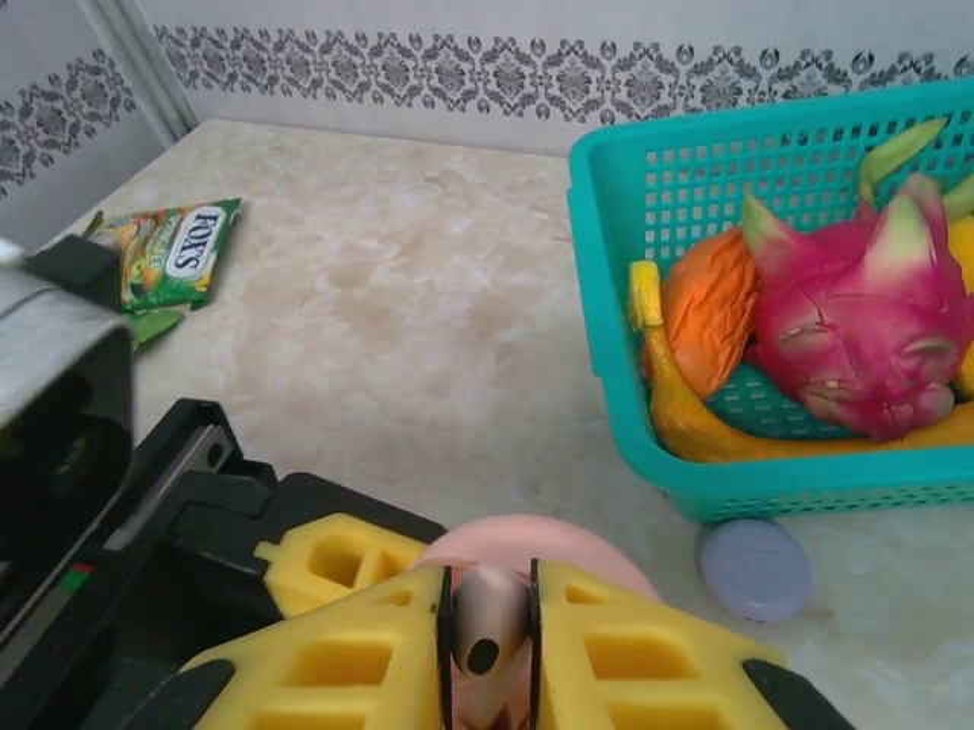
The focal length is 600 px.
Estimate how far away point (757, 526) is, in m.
0.292
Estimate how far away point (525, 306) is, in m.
0.441
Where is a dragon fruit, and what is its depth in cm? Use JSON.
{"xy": [863, 315], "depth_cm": 27.6}
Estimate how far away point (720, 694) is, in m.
0.057
